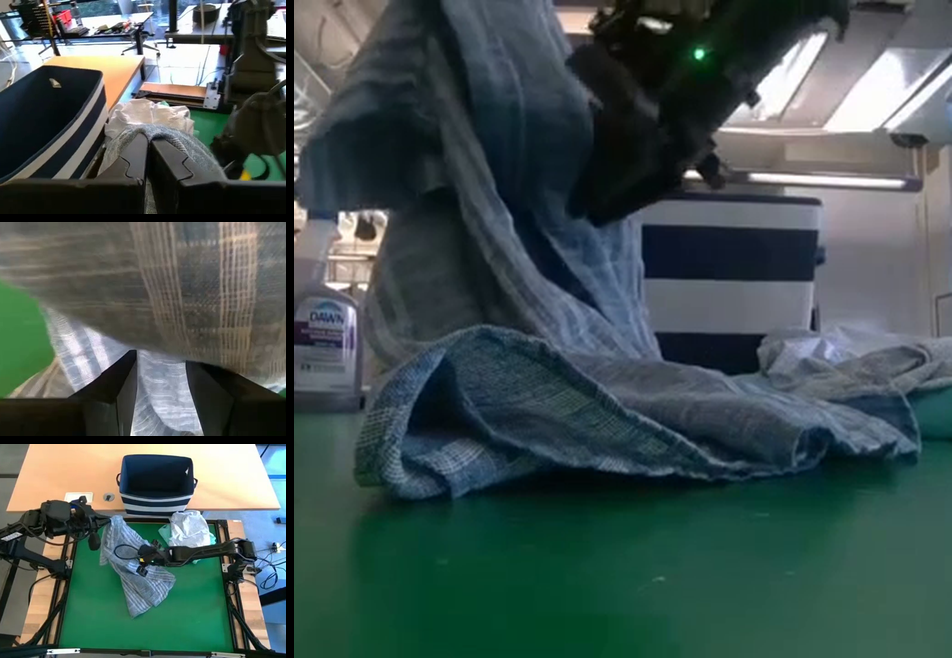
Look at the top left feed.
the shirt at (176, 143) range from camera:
0.092 metres
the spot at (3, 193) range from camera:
0.034 metres
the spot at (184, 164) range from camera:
0.070 metres
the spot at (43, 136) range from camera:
0.660 metres
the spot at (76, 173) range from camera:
0.514 metres
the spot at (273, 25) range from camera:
1.049 metres
